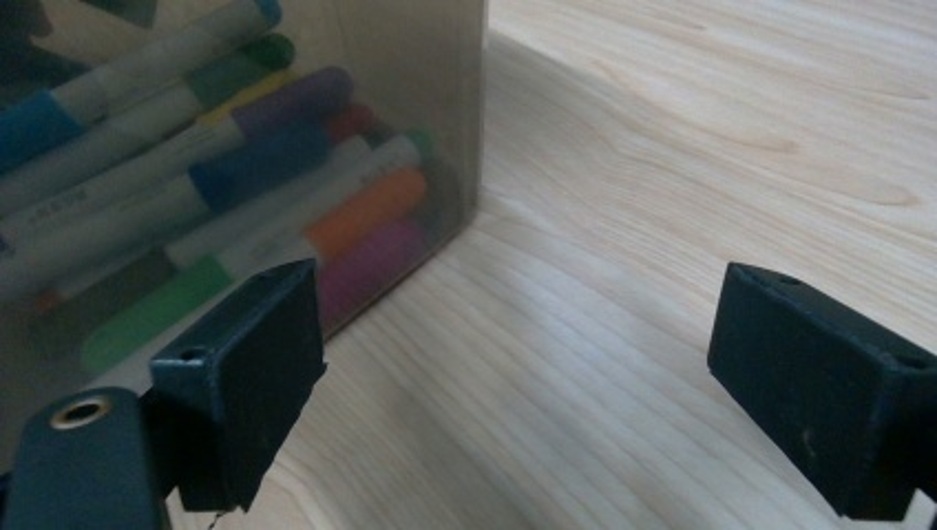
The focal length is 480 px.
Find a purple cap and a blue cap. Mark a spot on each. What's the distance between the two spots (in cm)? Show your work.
Purple cap: at (314, 96), depth ~ 11.3 cm
Blue cap: at (255, 168), depth ~ 11.2 cm
Difference across the image ~ 2.2 cm
Depth difference = 11.3 - 11.2 = 0.1 cm
Distance = sqrt(difference across the image**2 + depth difference**2) = sqrt(2.2**2 + 0.1**2) = 2.2 cm
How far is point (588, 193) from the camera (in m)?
0.186
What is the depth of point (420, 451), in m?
0.134
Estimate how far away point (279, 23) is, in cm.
9.9
